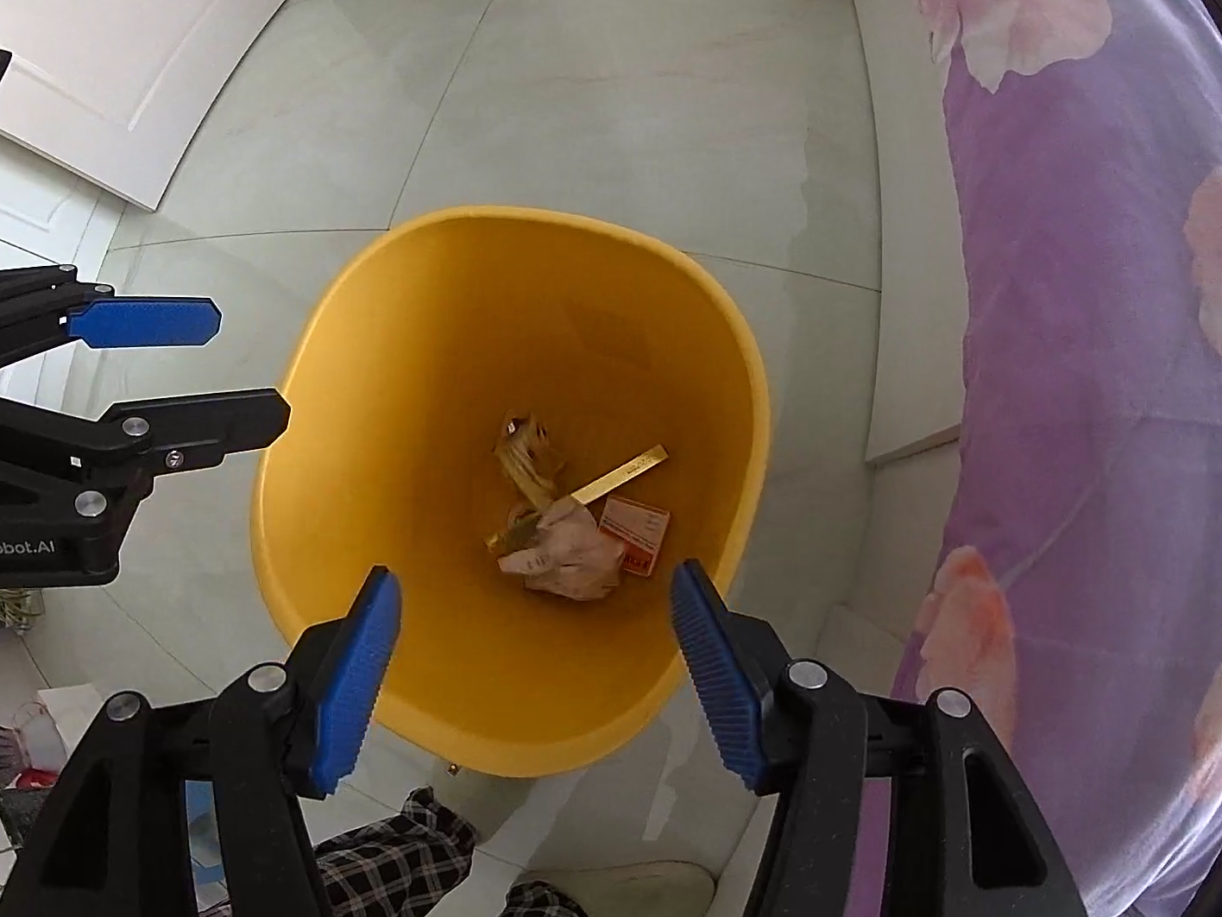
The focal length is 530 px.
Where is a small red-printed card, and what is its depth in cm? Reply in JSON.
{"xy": [636, 530], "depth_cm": 37.3}
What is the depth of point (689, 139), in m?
0.59
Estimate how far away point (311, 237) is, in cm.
75.0
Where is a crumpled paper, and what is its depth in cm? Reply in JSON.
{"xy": [571, 548], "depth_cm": 37.8}
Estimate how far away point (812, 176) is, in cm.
53.5
